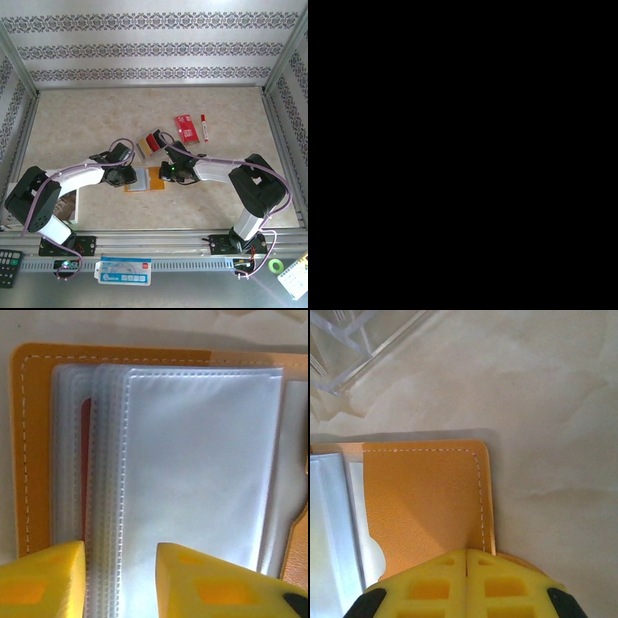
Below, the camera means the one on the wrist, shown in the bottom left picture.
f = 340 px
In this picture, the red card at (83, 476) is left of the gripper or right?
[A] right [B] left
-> [B] left
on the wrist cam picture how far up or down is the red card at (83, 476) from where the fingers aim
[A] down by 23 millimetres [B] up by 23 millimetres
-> [B] up by 23 millimetres
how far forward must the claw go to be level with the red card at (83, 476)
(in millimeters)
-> 7 millimetres.
